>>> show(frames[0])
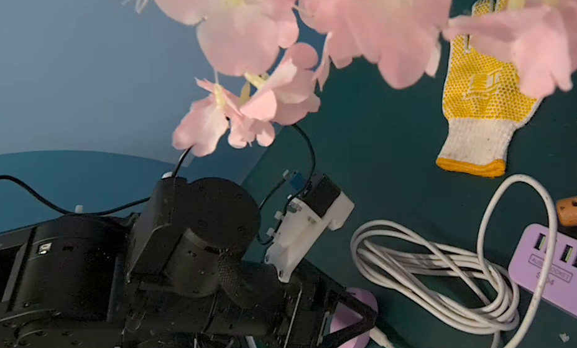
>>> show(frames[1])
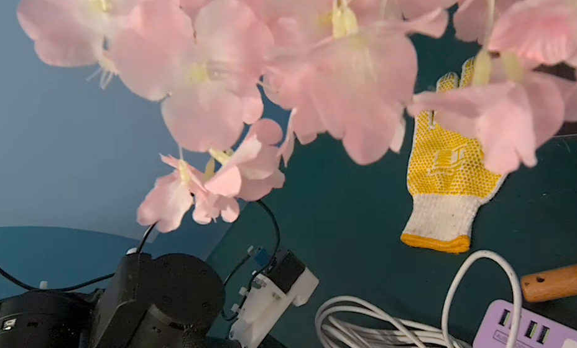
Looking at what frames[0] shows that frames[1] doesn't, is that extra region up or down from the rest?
down
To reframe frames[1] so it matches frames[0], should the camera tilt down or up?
down
